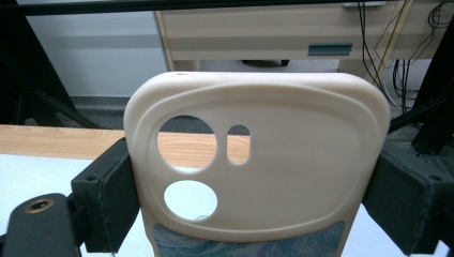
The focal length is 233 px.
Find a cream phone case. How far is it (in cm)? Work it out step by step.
Position in the image: (299, 160)
Endpoints: (132, 164), (374, 164)
Span in pixels = 374 − 132 = 242 px
True span ≈ 8.0 cm
Depth = focal length × true span ÷ span in pixels = 233 × 8.0 ÷ 242 = 7.7 cm
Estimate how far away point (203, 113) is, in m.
0.070
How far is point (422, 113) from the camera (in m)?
1.013
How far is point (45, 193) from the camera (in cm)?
32.9
